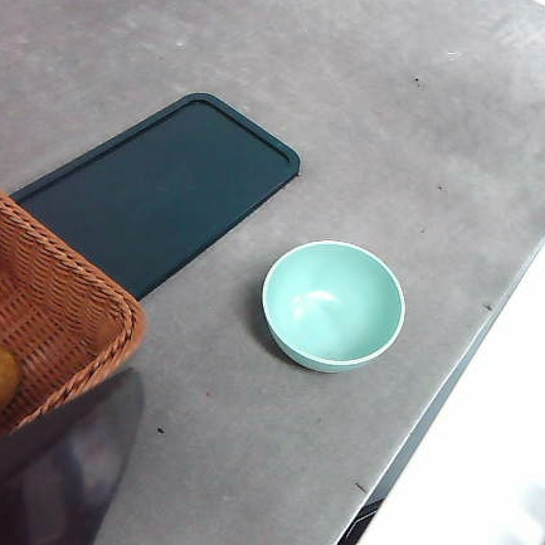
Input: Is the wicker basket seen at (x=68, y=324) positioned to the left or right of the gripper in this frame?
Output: left
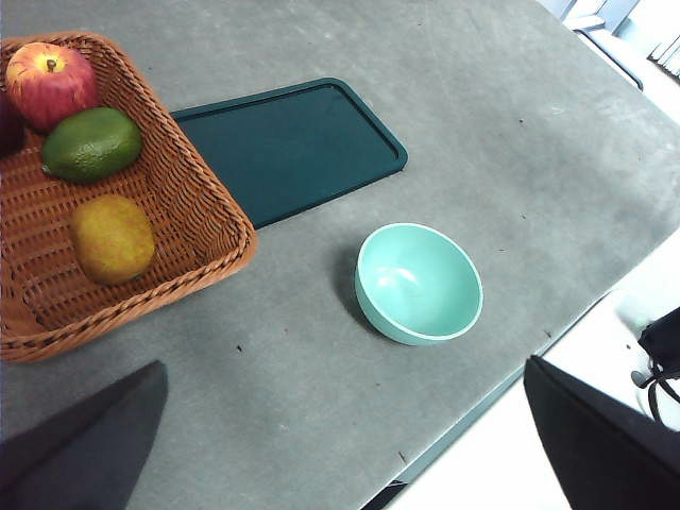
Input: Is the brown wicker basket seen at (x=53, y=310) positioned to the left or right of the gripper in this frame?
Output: left
